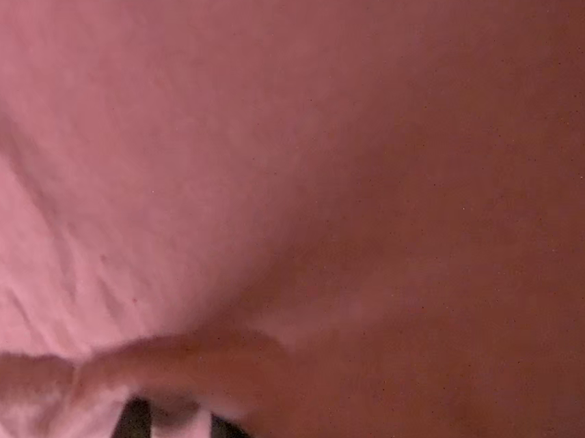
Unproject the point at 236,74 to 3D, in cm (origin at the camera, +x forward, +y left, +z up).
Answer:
(6.2, 0.8, 1.9)

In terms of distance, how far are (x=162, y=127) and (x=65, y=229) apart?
0.029 meters

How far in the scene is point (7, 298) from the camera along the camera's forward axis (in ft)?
0.288

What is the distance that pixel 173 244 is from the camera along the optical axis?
78 mm

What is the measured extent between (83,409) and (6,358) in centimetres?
2.1

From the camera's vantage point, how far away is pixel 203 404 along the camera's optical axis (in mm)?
93

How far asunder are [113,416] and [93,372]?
0.039 ft

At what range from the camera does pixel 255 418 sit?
0.091 m

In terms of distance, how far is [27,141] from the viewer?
0.069 meters

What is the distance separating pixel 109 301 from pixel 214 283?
0.073 feet

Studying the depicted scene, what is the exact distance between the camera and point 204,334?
8.6cm

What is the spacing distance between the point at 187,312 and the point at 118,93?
4.0 centimetres

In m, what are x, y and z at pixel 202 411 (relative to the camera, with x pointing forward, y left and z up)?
(0.094, 0.019, -0.035)

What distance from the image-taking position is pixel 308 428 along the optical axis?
92 mm

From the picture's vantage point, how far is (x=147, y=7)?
0.058m

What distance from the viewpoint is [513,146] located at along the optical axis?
0.065 metres

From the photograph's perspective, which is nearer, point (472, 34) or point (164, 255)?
point (472, 34)

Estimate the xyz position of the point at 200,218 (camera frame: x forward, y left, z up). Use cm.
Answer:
(7.5, 1.5, 0.0)

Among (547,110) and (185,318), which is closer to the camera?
(547,110)

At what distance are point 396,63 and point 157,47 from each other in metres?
0.031

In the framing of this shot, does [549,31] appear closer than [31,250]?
Yes
